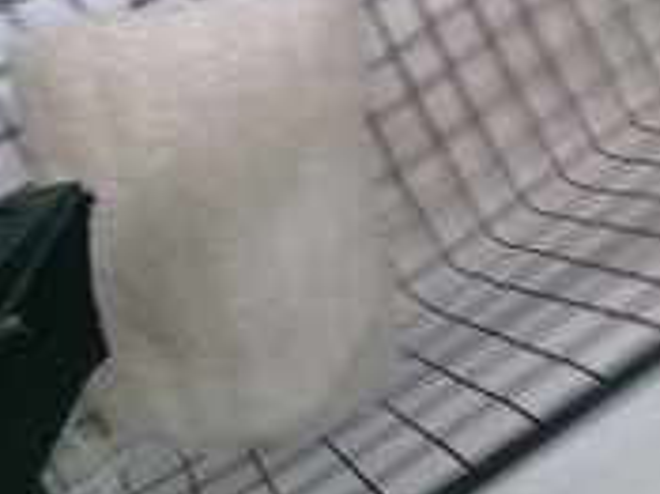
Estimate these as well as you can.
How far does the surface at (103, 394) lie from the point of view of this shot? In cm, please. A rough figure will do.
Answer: 14
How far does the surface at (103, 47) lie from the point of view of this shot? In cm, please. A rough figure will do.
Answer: 12
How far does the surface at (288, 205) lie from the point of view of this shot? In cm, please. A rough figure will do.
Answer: 13
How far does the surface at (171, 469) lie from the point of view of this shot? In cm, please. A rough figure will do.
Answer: 20
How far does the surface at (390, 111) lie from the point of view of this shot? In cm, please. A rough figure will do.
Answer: 20
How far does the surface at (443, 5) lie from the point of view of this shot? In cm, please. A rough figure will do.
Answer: 20
